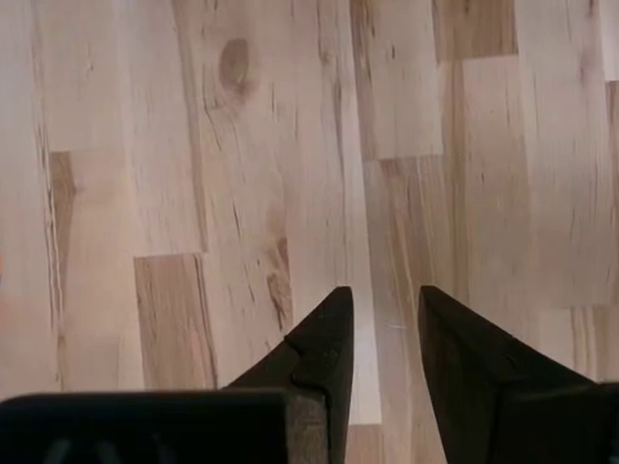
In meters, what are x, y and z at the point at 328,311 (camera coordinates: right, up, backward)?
(0.004, -0.016, -0.087)

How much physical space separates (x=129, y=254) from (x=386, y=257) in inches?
5.66

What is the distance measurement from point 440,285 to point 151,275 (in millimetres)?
160

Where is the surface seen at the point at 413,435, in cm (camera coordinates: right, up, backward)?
(5.7, -11.2, -22.5)

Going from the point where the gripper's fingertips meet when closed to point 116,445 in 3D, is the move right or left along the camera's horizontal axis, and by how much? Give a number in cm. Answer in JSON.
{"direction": "left", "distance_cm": 3.8}

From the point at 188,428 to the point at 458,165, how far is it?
21.1 centimetres

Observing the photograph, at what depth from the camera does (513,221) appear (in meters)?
0.216

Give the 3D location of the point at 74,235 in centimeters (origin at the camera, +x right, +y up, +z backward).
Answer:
(-13.2, -0.2, -24.9)

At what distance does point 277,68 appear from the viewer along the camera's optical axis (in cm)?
23.3

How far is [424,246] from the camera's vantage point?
22.2cm

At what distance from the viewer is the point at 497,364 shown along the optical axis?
0.206 ft

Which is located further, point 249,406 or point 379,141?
point 379,141

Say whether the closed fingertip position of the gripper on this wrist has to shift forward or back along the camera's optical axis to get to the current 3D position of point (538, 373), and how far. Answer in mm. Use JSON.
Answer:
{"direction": "back", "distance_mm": 47}

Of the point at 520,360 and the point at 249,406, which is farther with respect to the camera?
the point at 520,360

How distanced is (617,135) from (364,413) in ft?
0.665

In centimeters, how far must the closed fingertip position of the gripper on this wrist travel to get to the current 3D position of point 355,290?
12.1

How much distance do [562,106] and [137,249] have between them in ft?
0.807

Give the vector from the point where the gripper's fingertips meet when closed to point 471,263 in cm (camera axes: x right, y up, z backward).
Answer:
(6.7, 0.2, -11.2)

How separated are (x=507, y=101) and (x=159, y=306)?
8.75 inches

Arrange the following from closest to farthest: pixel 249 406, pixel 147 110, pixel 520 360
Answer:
pixel 249 406 < pixel 520 360 < pixel 147 110

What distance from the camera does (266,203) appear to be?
23.4 centimetres

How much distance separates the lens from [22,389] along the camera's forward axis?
0.255 meters

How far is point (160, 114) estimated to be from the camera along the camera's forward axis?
24.2 cm

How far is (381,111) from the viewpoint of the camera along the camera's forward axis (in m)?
0.225

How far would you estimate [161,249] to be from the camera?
0.242m

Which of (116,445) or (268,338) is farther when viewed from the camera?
(268,338)

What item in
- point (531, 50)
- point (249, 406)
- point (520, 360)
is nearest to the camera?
point (249, 406)
